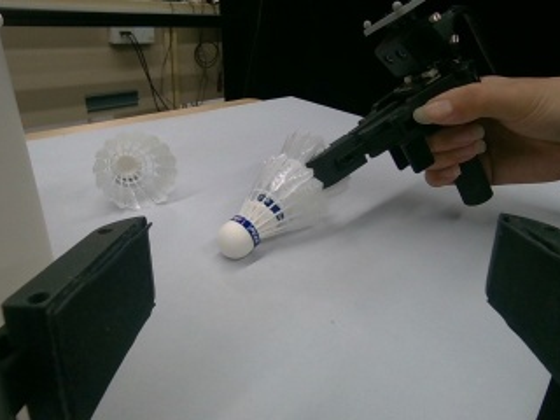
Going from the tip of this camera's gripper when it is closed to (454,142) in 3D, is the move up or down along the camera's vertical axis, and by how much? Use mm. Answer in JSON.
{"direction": "up", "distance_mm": 56}

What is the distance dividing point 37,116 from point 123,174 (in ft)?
4.224

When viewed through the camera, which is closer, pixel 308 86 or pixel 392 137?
pixel 392 137

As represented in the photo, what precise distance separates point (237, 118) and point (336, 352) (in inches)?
16.96

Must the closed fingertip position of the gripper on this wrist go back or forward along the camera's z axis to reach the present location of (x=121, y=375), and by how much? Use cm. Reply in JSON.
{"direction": "forward", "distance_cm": 6.3}

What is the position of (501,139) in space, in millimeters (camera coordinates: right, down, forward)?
(174, -56, 297)

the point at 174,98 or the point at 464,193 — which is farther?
the point at 174,98

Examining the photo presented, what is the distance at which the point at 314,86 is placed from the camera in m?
1.261

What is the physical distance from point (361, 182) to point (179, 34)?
4.691 ft

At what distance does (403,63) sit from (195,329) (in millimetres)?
238

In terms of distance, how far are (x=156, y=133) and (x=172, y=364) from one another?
0.351 metres

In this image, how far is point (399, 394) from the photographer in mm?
178

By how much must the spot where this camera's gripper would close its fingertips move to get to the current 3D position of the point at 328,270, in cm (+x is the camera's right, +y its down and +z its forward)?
(2.3, 3.4, 14.5)

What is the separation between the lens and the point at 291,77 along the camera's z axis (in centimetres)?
133.0

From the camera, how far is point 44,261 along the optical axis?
0.430 ft

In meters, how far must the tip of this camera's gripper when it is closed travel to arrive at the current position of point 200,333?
0.119

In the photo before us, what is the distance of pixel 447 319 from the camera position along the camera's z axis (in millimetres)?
223

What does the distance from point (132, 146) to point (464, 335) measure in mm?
269

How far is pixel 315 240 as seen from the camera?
290mm

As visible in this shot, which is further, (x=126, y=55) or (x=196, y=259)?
(x=126, y=55)

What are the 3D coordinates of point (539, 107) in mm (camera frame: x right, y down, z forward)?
(171, -68, 248)

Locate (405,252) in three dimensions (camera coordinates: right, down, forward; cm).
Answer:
(9.3, 3.2, 28.3)

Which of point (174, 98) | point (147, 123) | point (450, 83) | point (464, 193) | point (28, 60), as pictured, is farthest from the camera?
point (174, 98)

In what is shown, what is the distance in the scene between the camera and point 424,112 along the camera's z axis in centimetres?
25.1

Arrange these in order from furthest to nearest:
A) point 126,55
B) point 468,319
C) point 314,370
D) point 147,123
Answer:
point 126,55 → point 147,123 → point 468,319 → point 314,370

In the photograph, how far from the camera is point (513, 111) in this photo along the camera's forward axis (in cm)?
25.1

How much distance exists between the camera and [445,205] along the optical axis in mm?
355
